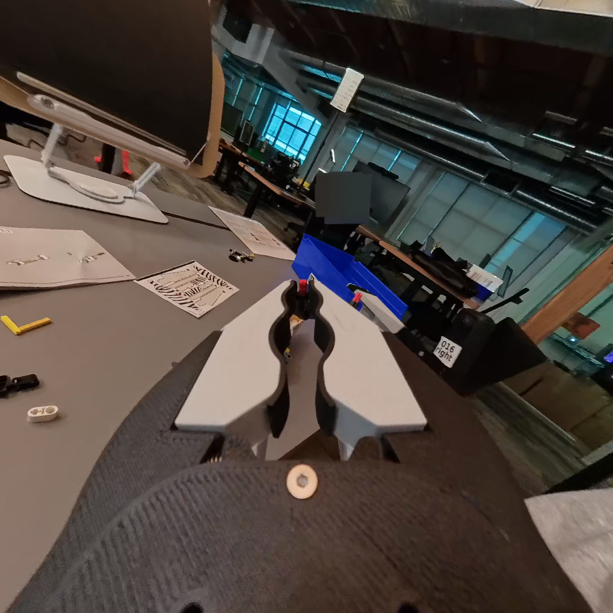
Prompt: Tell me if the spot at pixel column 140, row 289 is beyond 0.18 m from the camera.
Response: yes

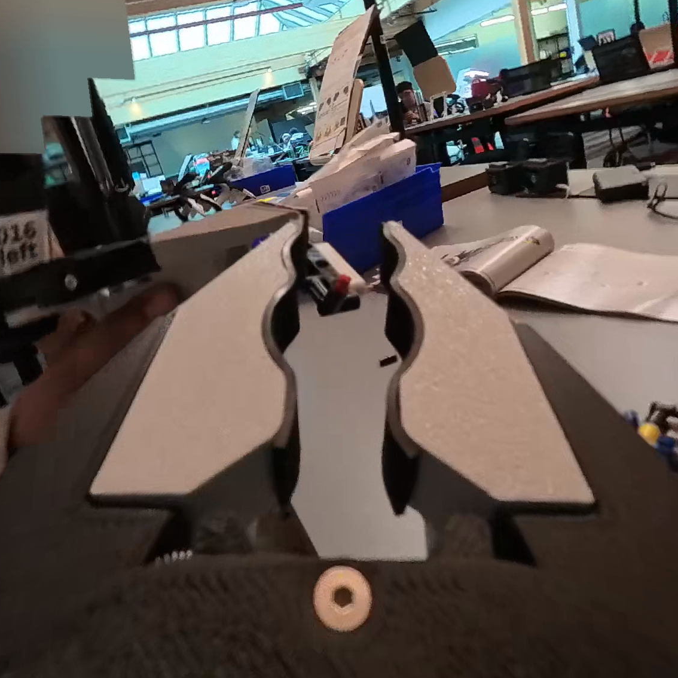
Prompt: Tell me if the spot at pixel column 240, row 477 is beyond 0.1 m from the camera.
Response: no

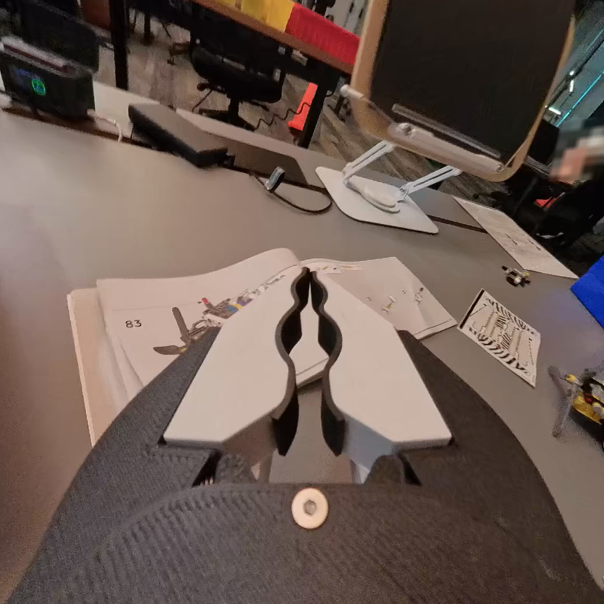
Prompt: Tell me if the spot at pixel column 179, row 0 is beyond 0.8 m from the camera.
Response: yes

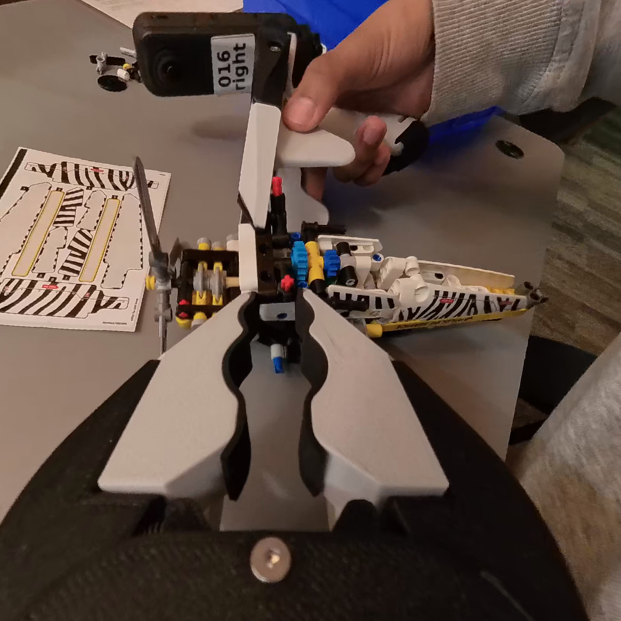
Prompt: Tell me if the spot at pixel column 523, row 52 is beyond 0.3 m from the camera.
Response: no

